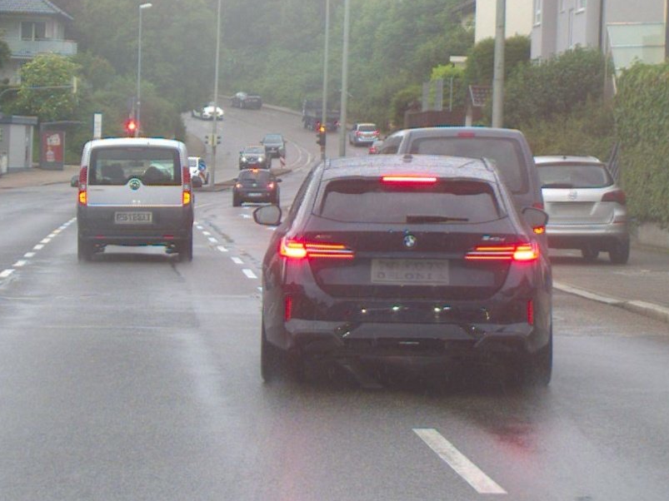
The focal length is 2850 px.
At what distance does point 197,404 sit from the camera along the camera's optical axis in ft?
57.4

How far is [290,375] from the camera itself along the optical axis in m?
17.7

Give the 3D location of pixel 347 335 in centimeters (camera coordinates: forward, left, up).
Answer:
(1764, -8, -52)

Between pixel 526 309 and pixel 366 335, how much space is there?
99 cm

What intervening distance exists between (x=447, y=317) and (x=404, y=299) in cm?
28

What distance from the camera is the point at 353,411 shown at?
17534 mm

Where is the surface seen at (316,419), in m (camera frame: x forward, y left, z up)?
(17.49, 0.11, -1.03)

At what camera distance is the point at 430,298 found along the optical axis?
17568mm

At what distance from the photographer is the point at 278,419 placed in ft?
57.4

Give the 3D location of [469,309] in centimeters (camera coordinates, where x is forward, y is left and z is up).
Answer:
(1753, -82, -35)

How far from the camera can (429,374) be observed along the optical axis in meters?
17.6

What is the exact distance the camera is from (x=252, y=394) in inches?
727

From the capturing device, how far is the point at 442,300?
57.8ft

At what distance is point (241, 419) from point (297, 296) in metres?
0.83

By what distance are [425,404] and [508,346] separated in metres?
0.65

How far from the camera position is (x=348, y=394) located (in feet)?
59.1
